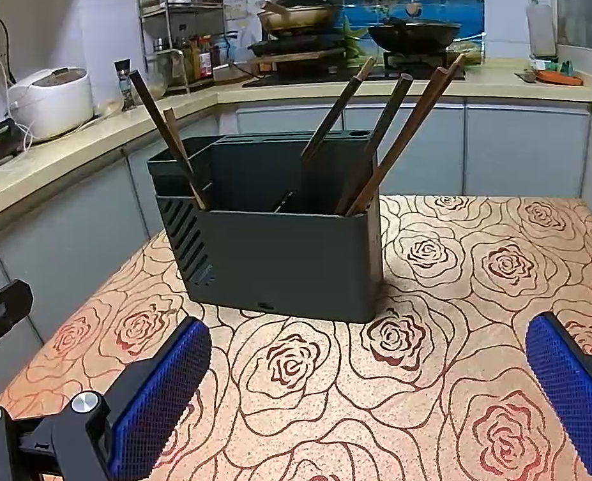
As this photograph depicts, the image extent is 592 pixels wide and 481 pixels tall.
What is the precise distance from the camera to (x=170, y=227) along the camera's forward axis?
38.3 cm

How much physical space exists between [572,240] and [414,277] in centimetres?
22.2

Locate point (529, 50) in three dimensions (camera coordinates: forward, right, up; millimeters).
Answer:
(1239, 915, 766)

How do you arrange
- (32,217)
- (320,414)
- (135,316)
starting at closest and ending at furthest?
(320,414), (135,316), (32,217)

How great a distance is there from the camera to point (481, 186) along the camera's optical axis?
1074 millimetres

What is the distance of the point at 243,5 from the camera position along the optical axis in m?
1.58

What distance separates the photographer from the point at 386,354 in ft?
1.05

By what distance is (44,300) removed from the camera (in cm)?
71.8

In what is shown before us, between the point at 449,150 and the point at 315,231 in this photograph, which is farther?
the point at 449,150

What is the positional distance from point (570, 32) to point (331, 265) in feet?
4.38

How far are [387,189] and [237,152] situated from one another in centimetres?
90.9

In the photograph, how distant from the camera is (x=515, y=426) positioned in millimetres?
226

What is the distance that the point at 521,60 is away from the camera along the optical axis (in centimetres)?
127.8

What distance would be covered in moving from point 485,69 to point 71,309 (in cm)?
150.2

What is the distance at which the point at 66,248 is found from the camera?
0.78 m

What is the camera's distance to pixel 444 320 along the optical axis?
0.34m

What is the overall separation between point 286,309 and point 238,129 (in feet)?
3.34

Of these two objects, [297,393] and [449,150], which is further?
[449,150]

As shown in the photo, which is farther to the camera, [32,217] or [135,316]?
[32,217]

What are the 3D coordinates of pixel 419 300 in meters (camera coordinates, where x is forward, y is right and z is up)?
(0.374, 0.121, -0.060)

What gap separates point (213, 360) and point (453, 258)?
0.920ft

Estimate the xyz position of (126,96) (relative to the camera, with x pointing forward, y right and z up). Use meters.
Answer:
(1.233, -0.616, 0.484)

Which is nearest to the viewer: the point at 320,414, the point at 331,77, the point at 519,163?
the point at 320,414
